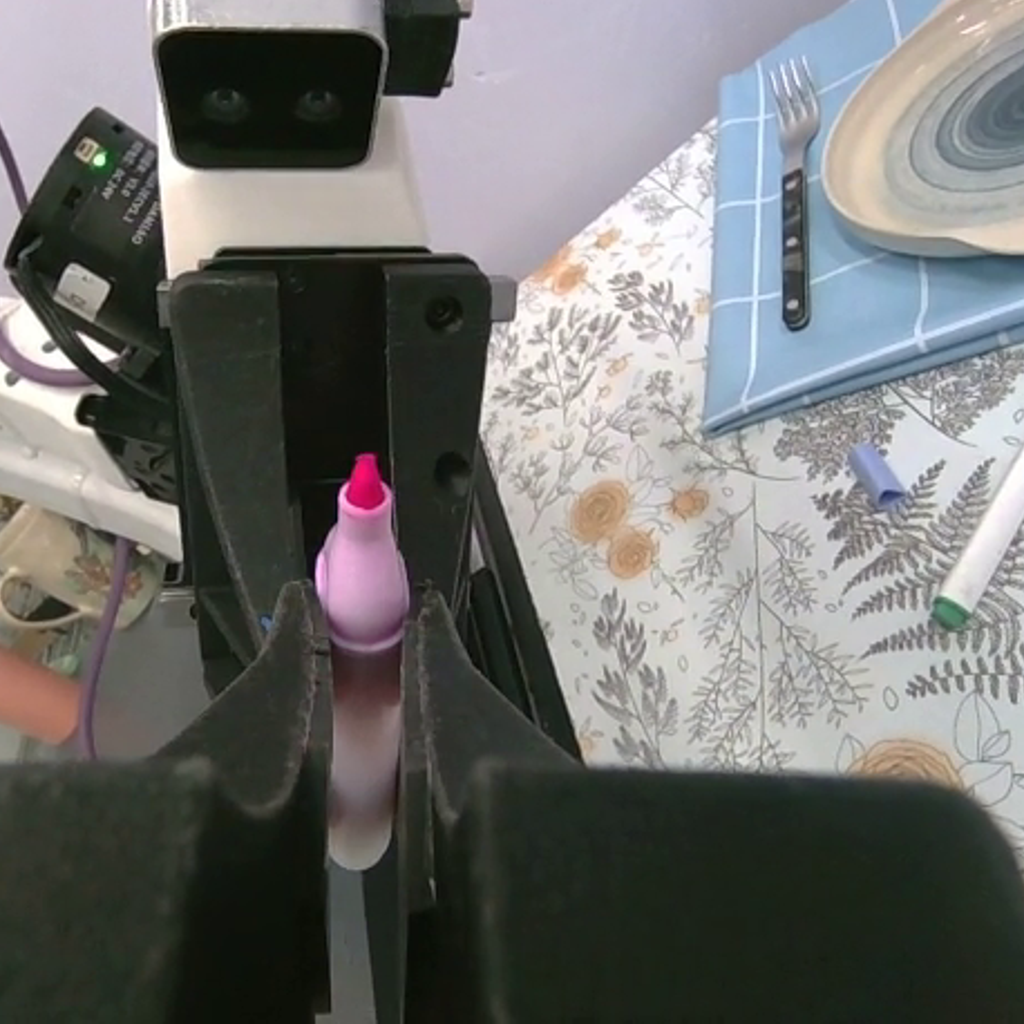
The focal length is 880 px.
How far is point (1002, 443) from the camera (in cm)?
34.7
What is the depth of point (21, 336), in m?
0.36
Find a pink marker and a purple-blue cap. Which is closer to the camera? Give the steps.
Pink marker: at (363, 566), depth ~ 13.7 cm
Purple-blue cap: at (877, 475), depth ~ 37.4 cm
Compare the depths: 13.7 < 37.4
Closer: pink marker
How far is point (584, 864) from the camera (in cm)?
3.4
